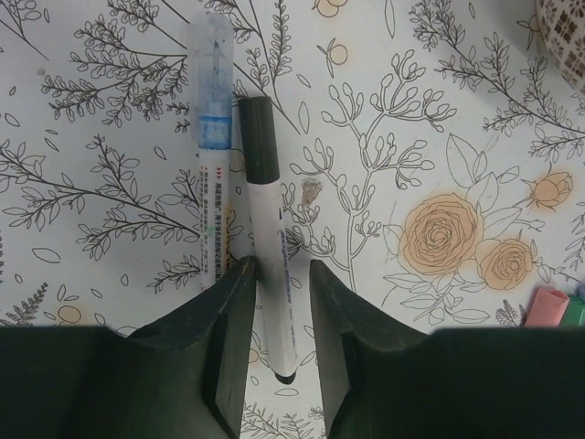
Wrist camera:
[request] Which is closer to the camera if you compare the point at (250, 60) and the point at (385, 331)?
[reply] the point at (385, 331)
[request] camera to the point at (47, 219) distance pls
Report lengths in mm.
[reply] 134mm
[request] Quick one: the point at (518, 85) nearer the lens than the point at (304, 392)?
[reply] yes
